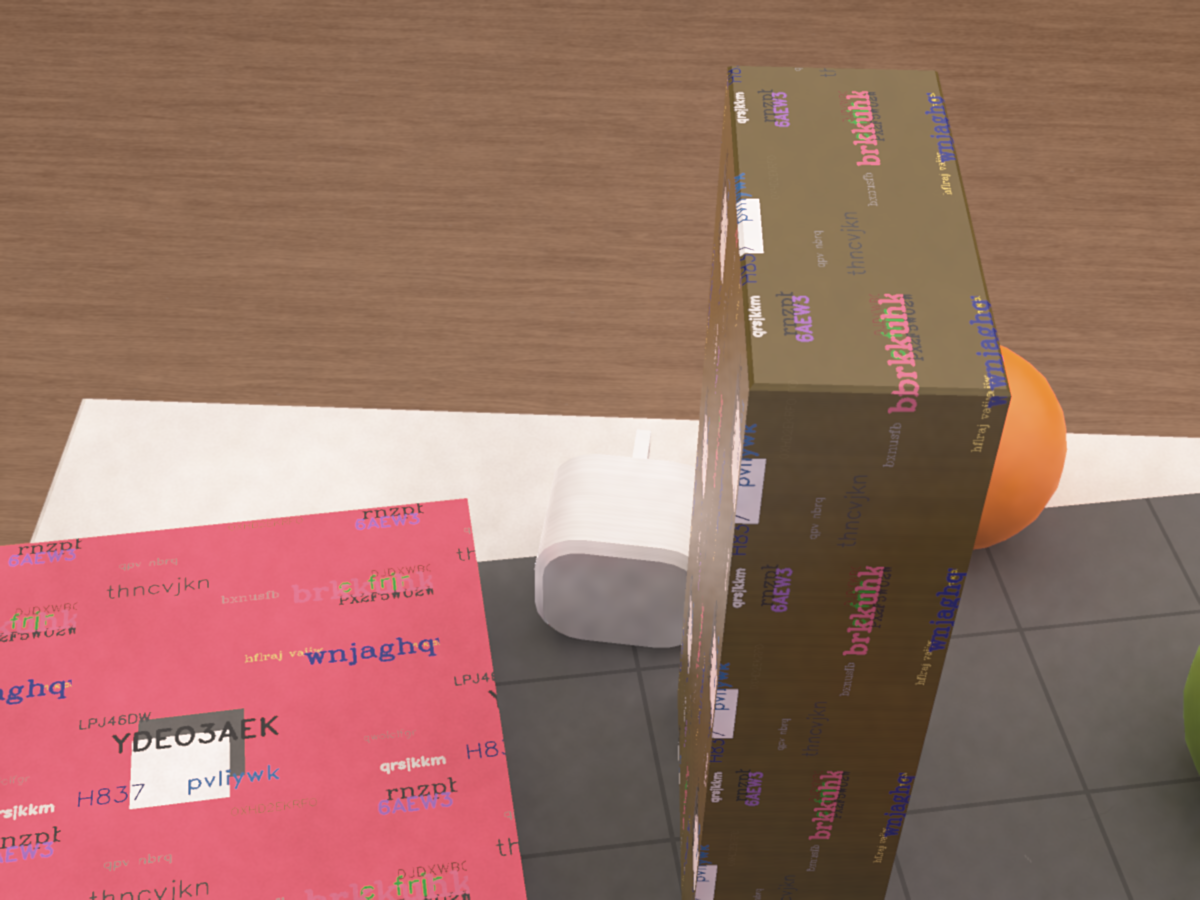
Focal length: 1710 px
Relative to the camera, is the box located at (829, 479) nearer than the charger located at (617, 548)? Return a boolean.
true
how far away is the point at (741, 523) from the camera in this shot
[cm]
27.6 cm
Estimate the camera's range to the point at (996, 311). [cm]
192.1 cm
I'm wondering how far the point at (741, 523) is from the box located at (829, 479). [cm]
1.7 cm
Which one is farther, camera-wise: the point at (706, 219) or the point at (58, 422)?
the point at (706, 219)
Depth ordering question: the point at (552, 238) in front of the point at (981, 530) relative to the camera? Return a boolean.
false
How far is the charger located at (617, 548) from the point at (981, 530) in cm?
10.3 cm
What's the camera's distance to the point at (793, 861) in cm?
34.6 cm
